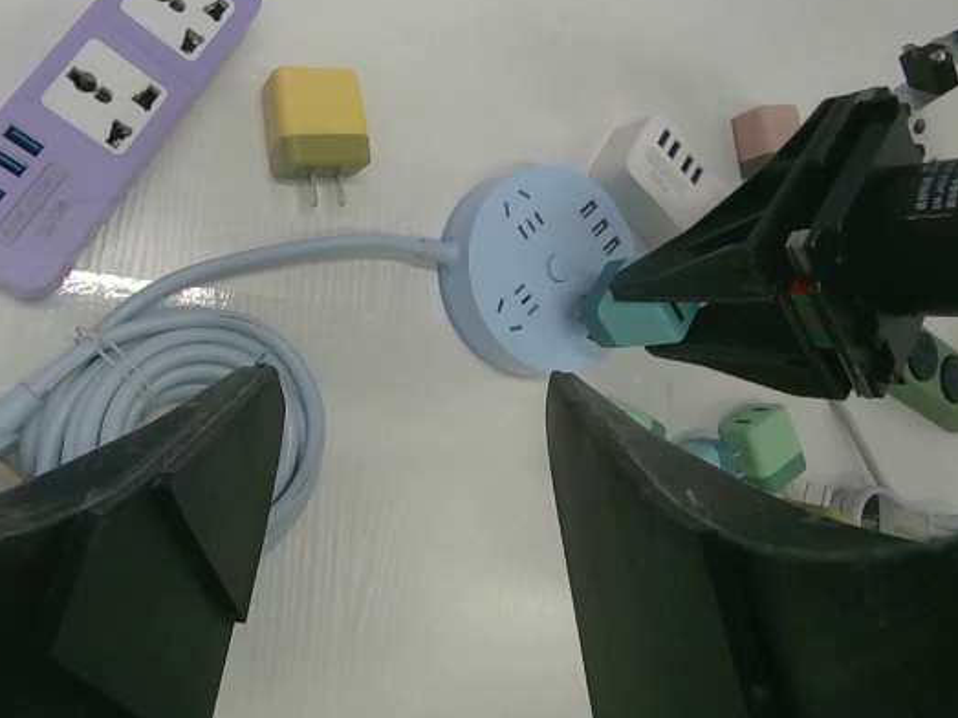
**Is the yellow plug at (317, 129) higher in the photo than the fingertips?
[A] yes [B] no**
A

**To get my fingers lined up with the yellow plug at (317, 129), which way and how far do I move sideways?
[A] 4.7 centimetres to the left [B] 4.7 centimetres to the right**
A

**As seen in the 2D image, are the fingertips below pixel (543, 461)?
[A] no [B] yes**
A

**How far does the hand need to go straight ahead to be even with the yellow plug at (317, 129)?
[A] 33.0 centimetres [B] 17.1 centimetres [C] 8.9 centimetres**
B

